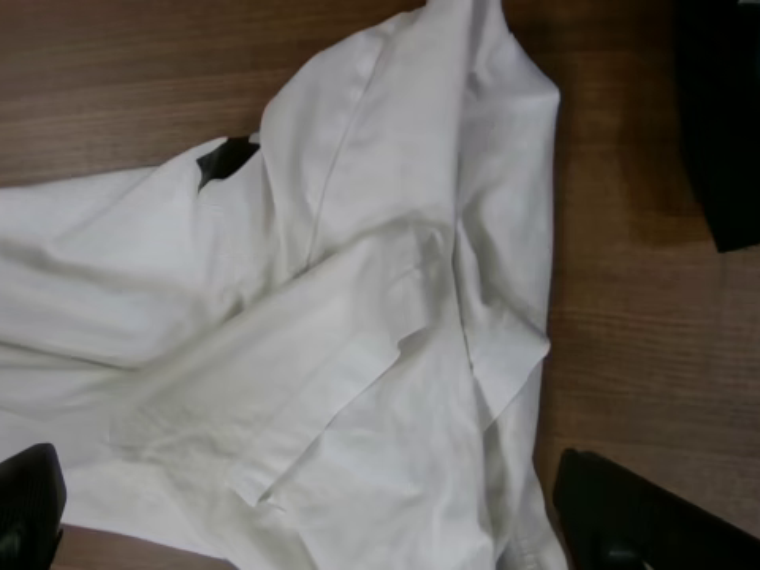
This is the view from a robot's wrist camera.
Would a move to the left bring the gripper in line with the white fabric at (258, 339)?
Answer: Yes
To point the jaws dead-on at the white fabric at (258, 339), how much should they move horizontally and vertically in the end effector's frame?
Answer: Left: 3.1 cm; down: 5.9 cm
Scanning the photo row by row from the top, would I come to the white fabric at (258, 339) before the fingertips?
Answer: Yes
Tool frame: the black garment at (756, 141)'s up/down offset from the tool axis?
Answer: Up: 4.2 cm
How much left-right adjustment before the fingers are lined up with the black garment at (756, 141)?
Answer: Right: 15.6 cm
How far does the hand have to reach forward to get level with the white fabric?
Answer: 14.6 cm
